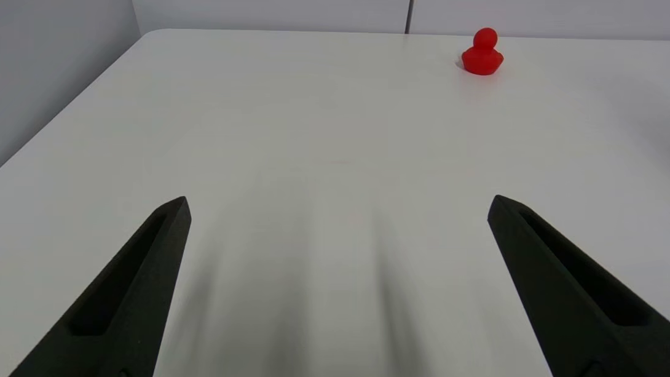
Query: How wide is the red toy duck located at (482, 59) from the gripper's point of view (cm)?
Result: I'd put it at 3.8 cm.
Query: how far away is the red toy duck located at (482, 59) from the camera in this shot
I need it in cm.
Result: Around 45.5 cm.
